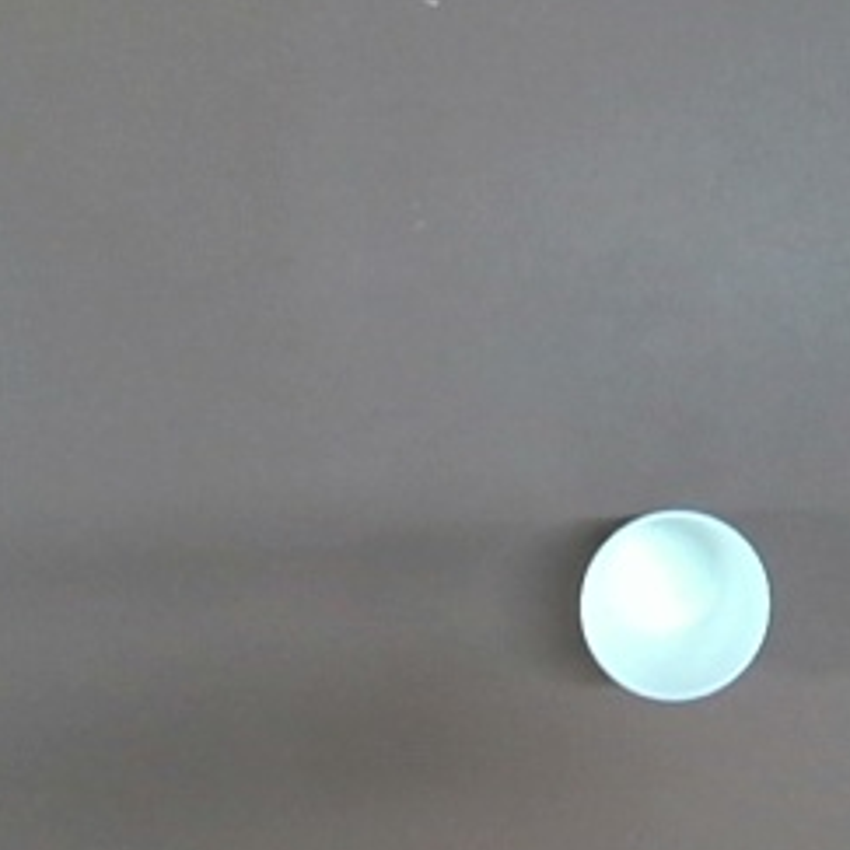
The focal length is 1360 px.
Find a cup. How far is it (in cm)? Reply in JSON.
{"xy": [673, 603], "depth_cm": 60.4}
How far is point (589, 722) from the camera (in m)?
0.64
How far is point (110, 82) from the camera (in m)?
0.61
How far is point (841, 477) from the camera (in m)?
0.62
